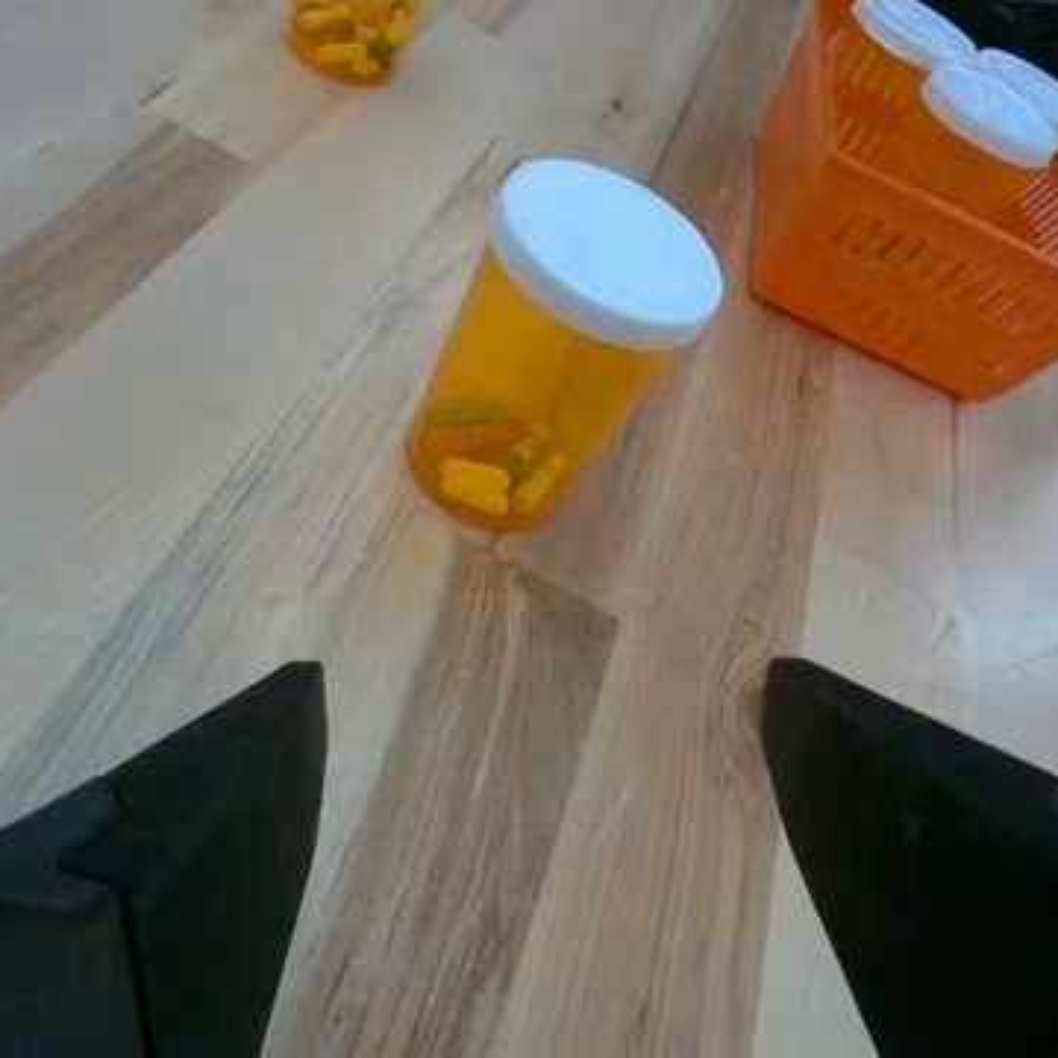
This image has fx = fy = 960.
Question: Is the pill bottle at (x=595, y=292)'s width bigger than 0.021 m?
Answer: Yes.

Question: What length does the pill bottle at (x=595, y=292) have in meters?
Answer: Roughly 0.076 m.

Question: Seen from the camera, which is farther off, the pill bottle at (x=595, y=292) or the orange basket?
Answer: The orange basket.

